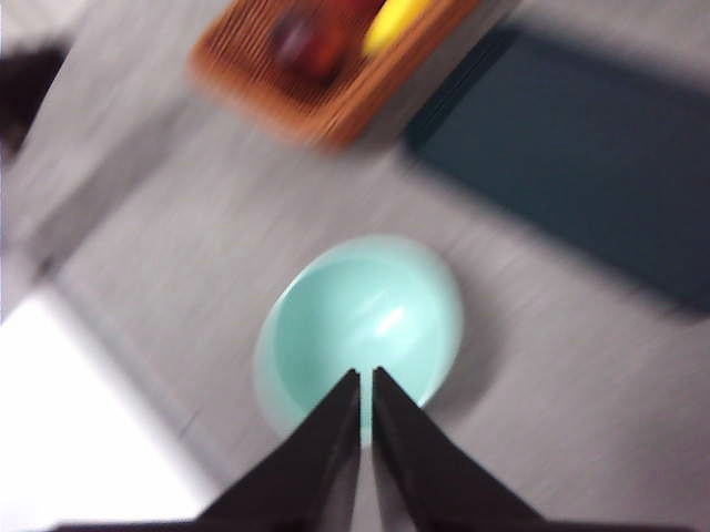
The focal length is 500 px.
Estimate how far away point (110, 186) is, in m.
0.504
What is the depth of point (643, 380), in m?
0.298
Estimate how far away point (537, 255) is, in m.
0.350
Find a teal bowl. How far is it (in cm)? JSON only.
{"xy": [361, 334], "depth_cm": 35.0}
